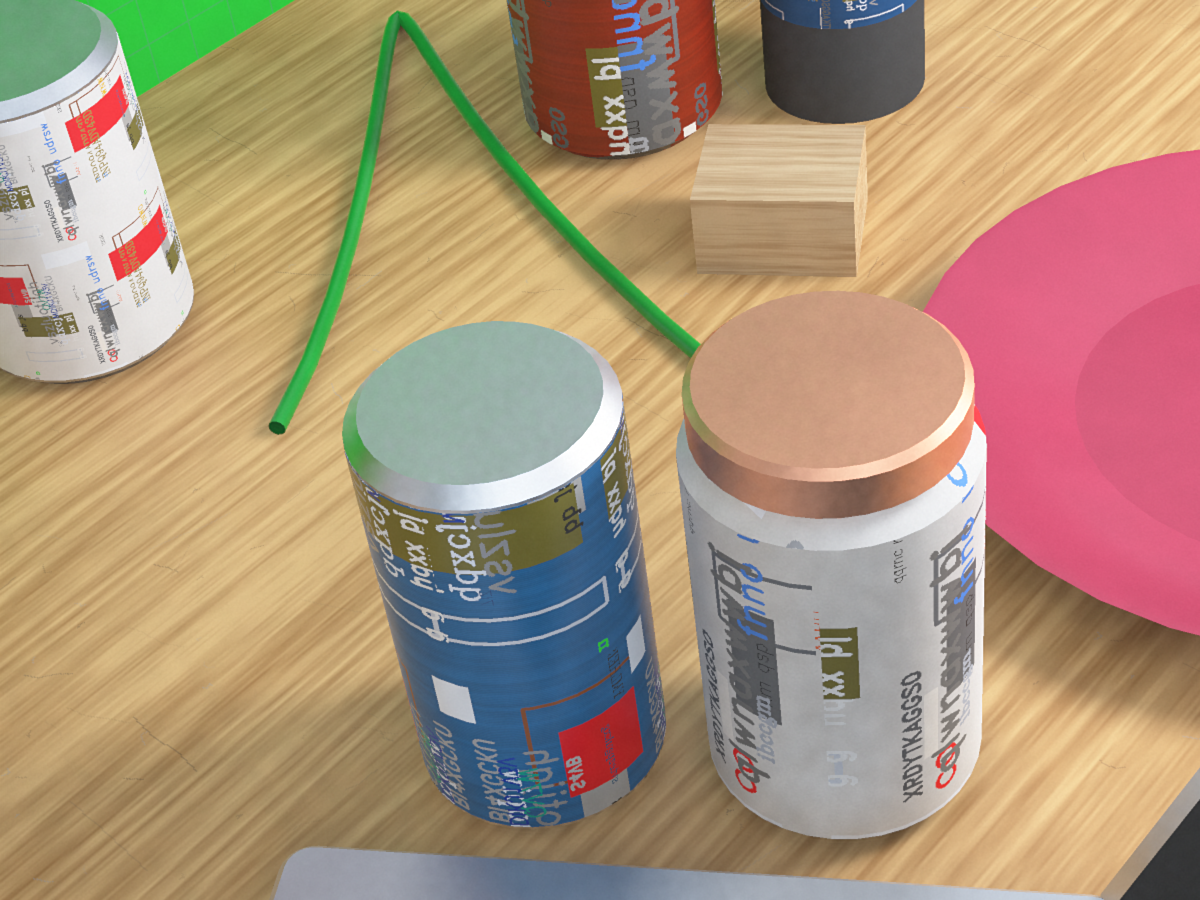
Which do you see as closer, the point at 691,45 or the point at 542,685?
the point at 542,685

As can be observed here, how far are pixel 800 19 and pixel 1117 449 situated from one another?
0.214 metres

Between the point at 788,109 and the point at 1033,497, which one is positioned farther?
the point at 788,109

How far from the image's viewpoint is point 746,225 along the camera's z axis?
0.697 meters

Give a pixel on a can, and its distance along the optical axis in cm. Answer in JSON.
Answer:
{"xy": [511, 568], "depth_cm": 47.9}

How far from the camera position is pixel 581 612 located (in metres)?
0.496

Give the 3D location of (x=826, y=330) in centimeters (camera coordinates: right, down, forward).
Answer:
(5.2, -2.7, 48.3)

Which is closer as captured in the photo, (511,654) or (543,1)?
(511,654)

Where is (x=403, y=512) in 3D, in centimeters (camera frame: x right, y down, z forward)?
(-4.4, 1.4, 47.3)

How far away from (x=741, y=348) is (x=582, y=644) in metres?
0.082

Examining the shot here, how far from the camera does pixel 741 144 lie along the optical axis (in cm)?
71.5

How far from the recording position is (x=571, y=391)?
0.486 meters

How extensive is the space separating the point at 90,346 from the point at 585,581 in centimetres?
26.9

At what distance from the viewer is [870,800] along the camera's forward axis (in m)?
0.516

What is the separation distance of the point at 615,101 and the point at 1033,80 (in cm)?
15.9

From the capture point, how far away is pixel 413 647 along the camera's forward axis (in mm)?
510

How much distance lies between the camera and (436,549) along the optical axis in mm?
477

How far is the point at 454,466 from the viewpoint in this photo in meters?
0.471
